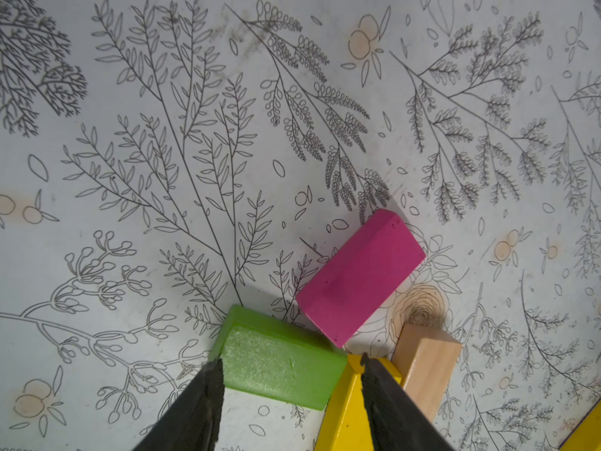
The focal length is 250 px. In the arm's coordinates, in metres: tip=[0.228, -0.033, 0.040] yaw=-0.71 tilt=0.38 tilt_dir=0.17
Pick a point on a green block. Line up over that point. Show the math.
Green block: pixel (275, 367)
Spot straight below the gripper: (276, 339)
Error right in the image ≈ 0.000 m
Error up in the image ≈ -0.013 m
Image right, in the arm's axes = (cos(yaw), sin(yaw)) = (cos(-0.71), sin(-0.71)) = (0.758, -0.652)
Image up, in the arm's axes = (-sin(yaw), cos(yaw)) = (0.652, 0.758)
Move = error right × image right + error up × image up = 0.000 × (0.758, -0.652) + (-0.013) × (0.652, 0.758) = (-0.008, -0.010) m
Target = tip + move = (0.228, -0.033) + (-0.008, -0.010) = (0.220, -0.043) m
Distance to move = √((-0.008)² + (-0.010)²) = 0.013 m
Lined up to begin with (within 0.02 m)? 0.013 < 0.02, so yes
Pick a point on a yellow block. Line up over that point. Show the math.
Yellow block: pixel (342, 410)
Spot straight below the gripper: (276, 339)
Error right in the image ≈ 0.036 m
Error up in the image ≈ -0.046 m
Image right, in the arm's axes = (cos(yaw), sin(yaw)) = (cos(-0.71), sin(-0.71)) = (0.758, -0.652)
Image up, in the arm's axes = (-sin(yaw), cos(yaw)) = (0.652, 0.758)
Move = error right × image right + error up × image up = 0.036 × (0.758, -0.652) + (-0.046) × (0.652, 0.758) = (-0.003, -0.058) m
Target = tip + move = (0.228, -0.033) + (-0.003, -0.058) = (0.225, -0.091) m
Distance to move = √((-0.003)² + (-0.058)²) = 0.058 m
Lined up to begin with (within 0.02 m)? 0.058 ≥ 0.02, so no
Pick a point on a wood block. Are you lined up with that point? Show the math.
Wood block: pixel (427, 363)
Spot straight below the gripper: (276, 339)
Error right in the image ≈ 0.084 m
Error up in the image ≈ -0.028 m
Image right, in the arm's axes = (cos(yaw), sin(yaw)) = (cos(-0.71), sin(-0.71)) = (0.758, -0.652)
Image up, in the arm's axes = (-sin(yaw), cos(yaw)) = (0.652, 0.758)
Move = error right × image right + error up × image up = 0.084 × (0.758, -0.652) + (-0.028) × (0.652, 0.758) = (0.045, -0.076) m
Target = tip + move = (0.228, -0.033) + (0.045, -0.076) = (0.273, -0.109) m
Distance to move = √(0.045² + (-0.076)²) = 0.088 m
Lined up (within 0.02 m)? 0.088 ≥ 0.02, so no
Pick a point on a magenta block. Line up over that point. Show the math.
Magenta block: pixel (359, 277)
Spot straight below the gripper: (276, 339)
Error right in the image ≈ 0.040 m
Error up in the image ≈ 0.024 m
Image right, in the arm's axes = (cos(yaw), sin(yaw)) = (cos(-0.71), sin(-0.71)) = (0.758, -0.652)
Image up, in the arm's axes = (-sin(yaw), cos(yaw)) = (0.652, 0.758)
Move = error right × image right + error up × image up = 0.040 × (0.758, -0.652) + 0.024 × (0.652, 0.758) = (0.046, -0.008) m
Target = tip + move = (0.228, -0.033) + (0.046, -0.008) = (0.274, -0.041) m
Distance to move = √(0.046² + (-0.008)²) = 0.047 m
Lined up to begin with (within 0.02 m)? 0.047 ≥ 0.02, so no
